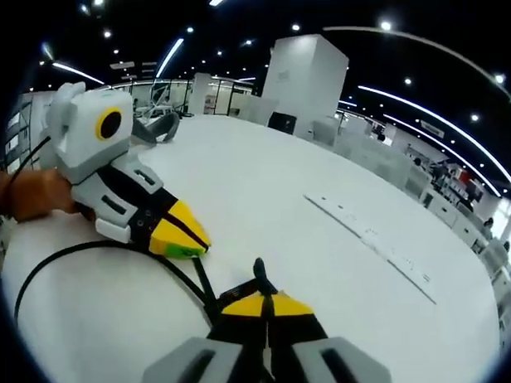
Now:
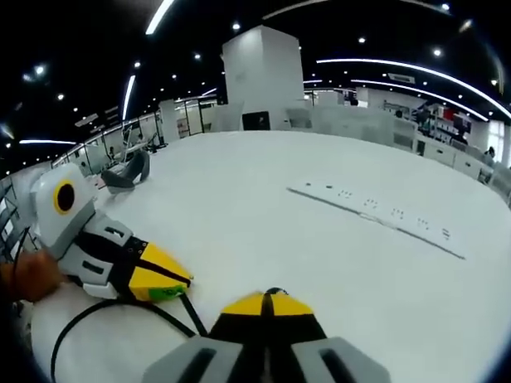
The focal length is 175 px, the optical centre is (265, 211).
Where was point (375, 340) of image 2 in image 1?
[353, 339]
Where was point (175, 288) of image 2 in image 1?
[193, 250]
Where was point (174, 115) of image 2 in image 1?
[206, 90]
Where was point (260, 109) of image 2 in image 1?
[291, 112]
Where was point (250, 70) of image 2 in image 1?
[294, 72]
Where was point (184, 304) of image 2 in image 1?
[195, 267]
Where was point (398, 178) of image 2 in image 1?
[399, 220]
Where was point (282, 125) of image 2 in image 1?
[305, 135]
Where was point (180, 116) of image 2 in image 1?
[211, 92]
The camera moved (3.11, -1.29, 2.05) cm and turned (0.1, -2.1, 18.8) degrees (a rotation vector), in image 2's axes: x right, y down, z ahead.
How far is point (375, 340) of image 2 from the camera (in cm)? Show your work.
In image 1: (353, 339)
Lens distortion: too large to triangulate
Depth by eye ~ 7.8 cm
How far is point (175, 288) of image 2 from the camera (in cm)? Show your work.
In image 1: (193, 250)
Lens distortion: too large to triangulate
Depth by eye ~ 11.6 cm
